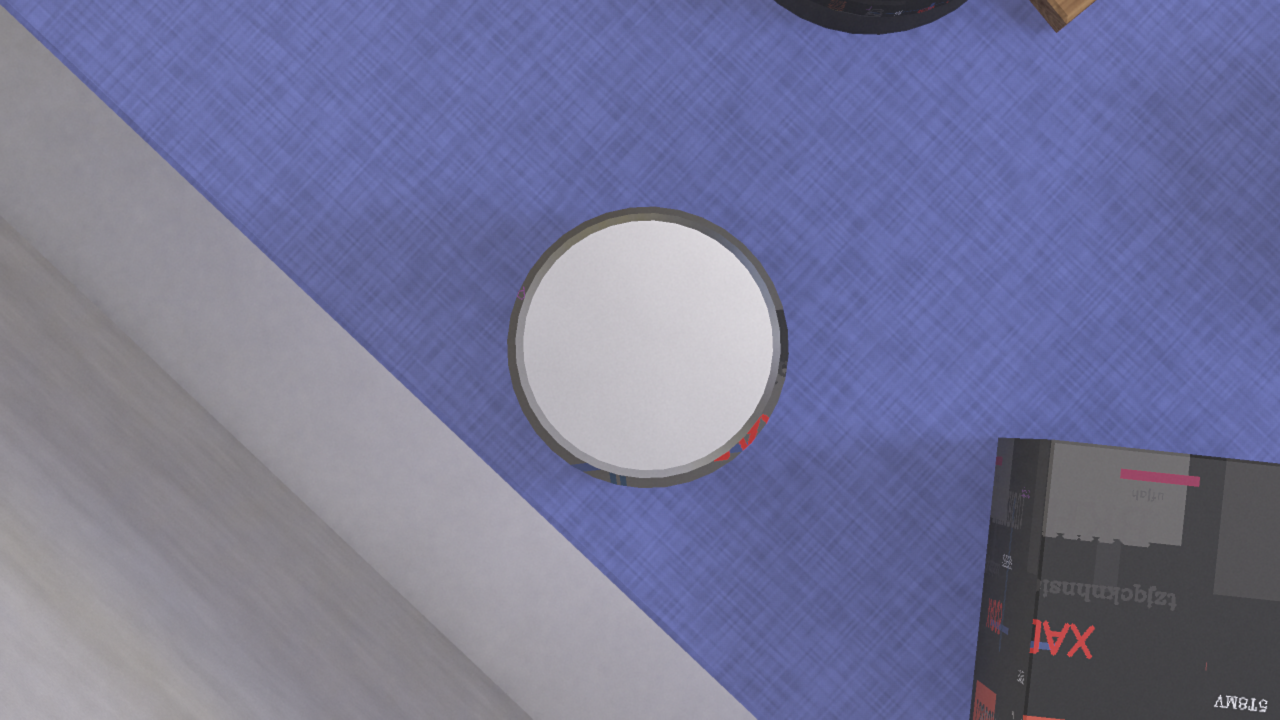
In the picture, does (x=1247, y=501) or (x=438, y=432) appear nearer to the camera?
(x=1247, y=501)

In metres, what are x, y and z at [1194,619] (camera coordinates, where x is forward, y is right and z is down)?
(0.780, 0.136, 0.064)

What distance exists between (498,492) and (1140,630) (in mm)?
887

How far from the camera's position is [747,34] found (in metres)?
0.90

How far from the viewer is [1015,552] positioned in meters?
0.83

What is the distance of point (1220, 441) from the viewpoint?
900mm

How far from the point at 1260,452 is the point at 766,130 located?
0.547 feet

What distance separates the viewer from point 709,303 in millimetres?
792

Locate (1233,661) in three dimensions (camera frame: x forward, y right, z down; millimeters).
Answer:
(780, 145, 74)

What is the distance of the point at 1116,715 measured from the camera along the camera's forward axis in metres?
0.78

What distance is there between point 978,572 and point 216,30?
265mm

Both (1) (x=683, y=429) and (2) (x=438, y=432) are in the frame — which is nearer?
(1) (x=683, y=429)

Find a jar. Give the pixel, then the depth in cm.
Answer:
(647,347), 79.1 cm

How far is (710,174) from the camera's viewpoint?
902 mm

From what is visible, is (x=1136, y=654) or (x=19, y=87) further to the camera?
(x=19, y=87)

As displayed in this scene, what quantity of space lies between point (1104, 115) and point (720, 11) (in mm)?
113

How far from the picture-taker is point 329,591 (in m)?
1.41

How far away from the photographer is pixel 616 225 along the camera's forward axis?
2.599 feet
